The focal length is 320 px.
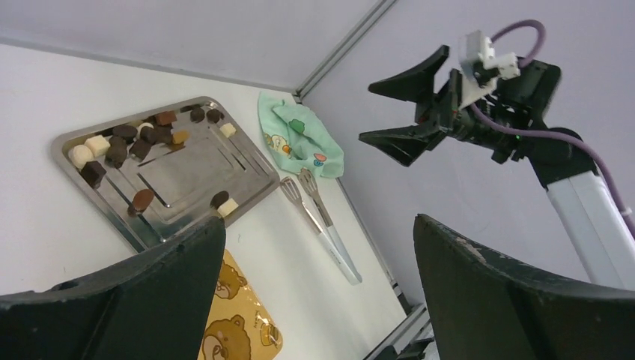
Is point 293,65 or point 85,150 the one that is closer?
point 85,150

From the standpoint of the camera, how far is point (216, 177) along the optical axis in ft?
2.070

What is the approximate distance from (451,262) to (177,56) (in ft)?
2.486

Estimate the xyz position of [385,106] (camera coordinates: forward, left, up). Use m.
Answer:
(0.886, -0.172, 0.203)

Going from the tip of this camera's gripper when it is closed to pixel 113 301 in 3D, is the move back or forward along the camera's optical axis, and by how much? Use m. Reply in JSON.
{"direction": "back", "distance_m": 0.081}

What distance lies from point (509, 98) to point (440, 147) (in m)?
0.412

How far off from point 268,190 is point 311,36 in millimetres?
438

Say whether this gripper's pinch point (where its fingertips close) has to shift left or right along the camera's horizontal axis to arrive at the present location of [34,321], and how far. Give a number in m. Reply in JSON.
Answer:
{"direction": "left", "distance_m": 0.043}

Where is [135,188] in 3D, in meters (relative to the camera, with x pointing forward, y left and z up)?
(0.513, 0.298, -0.012)

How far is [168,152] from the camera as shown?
58.7cm

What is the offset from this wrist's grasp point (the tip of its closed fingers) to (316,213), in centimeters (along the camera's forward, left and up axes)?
(62.3, 1.3, -5.8)

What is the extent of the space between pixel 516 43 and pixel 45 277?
0.903 meters

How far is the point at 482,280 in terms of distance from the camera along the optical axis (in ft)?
0.279

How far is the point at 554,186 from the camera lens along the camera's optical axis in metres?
0.391

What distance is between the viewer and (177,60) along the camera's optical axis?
709 mm

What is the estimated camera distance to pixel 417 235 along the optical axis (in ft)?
0.467

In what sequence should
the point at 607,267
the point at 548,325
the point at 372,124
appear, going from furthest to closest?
the point at 372,124, the point at 607,267, the point at 548,325

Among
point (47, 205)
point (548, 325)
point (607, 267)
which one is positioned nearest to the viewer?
point (548, 325)

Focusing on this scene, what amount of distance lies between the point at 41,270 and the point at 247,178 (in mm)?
364

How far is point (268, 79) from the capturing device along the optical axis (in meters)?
0.922

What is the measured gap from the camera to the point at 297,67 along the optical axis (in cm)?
94.0

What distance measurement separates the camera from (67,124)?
0.495 metres

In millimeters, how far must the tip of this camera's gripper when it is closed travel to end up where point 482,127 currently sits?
348

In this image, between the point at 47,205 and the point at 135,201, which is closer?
the point at 47,205

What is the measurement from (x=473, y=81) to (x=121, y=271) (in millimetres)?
377

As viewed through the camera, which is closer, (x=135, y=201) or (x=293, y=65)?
(x=135, y=201)

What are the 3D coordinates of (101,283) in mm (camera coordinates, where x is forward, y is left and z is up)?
(75, 52, -24)
